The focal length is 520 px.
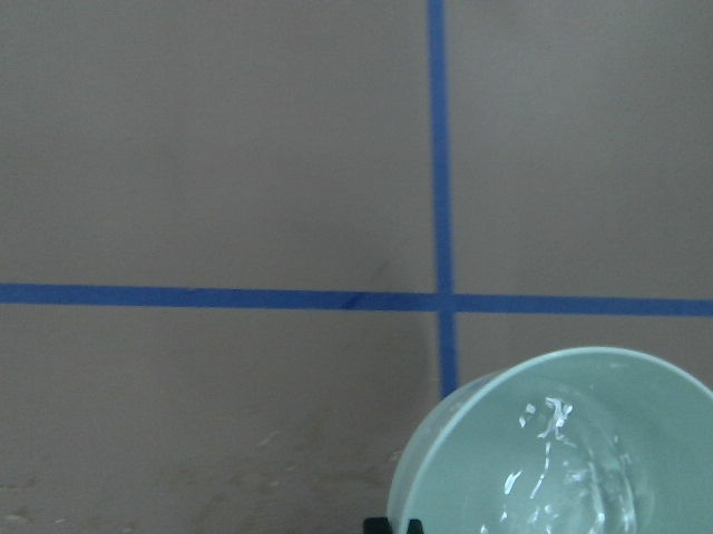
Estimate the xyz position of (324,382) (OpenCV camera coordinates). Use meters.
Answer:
(-0.016, 0.059, 0.267)

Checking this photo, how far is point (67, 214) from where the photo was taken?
0.258 m

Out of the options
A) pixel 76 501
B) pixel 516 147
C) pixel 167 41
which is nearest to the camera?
pixel 76 501

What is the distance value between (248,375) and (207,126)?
5.18 inches

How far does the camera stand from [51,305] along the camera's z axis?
25.3 centimetres

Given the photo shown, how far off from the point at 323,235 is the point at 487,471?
0.138m

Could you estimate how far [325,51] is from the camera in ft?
0.929

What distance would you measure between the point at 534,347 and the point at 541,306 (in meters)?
0.023

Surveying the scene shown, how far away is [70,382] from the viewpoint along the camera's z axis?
252mm

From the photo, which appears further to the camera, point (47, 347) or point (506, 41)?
point (506, 41)

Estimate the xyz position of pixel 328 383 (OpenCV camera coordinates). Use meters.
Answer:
(-0.015, 0.059, 0.268)

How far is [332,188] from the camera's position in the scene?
0.277 m

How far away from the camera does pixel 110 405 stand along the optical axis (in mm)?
253

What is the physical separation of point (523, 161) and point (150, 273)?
0.689 feet

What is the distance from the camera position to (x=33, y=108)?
0.854ft

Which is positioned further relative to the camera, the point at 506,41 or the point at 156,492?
the point at 506,41

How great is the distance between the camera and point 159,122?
0.268 m

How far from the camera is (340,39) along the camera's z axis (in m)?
0.285

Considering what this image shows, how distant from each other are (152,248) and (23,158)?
0.254ft

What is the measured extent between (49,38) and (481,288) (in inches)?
10.29

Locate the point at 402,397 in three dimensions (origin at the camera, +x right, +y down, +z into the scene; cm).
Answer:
(2.4, 6.8, 27.2)

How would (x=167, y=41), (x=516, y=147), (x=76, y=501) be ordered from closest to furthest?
1. (x=76, y=501)
2. (x=167, y=41)
3. (x=516, y=147)

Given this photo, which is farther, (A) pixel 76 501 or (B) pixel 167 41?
(B) pixel 167 41
